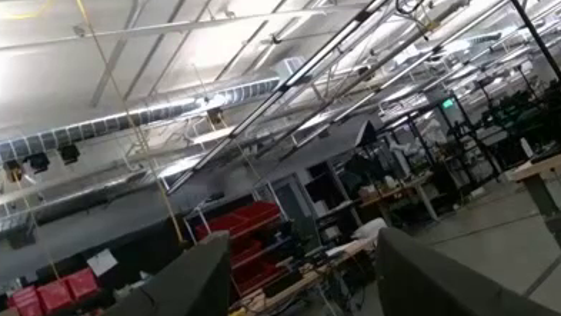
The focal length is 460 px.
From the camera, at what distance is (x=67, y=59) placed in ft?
10.586

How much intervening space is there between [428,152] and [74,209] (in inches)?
154.92

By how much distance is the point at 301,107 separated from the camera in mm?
5293

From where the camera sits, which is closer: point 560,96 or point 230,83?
point 560,96

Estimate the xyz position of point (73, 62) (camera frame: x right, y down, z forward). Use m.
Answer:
(-1.512, -0.697, 3.298)

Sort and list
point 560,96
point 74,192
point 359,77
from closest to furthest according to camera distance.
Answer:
1. point 560,96
2. point 74,192
3. point 359,77

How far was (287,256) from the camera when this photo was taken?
3.616 m

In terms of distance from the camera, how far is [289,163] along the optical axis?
5317 millimetres

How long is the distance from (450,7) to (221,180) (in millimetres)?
3031

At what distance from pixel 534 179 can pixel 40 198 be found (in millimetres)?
4116

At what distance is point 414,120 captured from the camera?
217.01 inches

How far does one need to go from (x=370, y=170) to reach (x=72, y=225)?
330.7cm

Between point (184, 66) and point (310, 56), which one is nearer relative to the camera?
point (184, 66)

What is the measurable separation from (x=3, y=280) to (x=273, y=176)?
2931mm

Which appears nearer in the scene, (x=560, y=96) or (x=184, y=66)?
(x=560, y=96)

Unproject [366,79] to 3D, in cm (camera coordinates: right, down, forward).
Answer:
(95.4, -88.2, 529.6)

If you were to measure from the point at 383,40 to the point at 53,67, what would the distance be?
135.38 inches

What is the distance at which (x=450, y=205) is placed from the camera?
18.391 feet

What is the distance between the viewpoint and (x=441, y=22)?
503.7 cm

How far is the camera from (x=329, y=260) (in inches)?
123.17

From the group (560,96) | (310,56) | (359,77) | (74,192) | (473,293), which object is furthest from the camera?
(359,77)

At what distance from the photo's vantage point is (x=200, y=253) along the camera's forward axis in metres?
0.089

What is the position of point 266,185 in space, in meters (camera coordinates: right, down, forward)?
(-0.166, 0.300, 5.102)
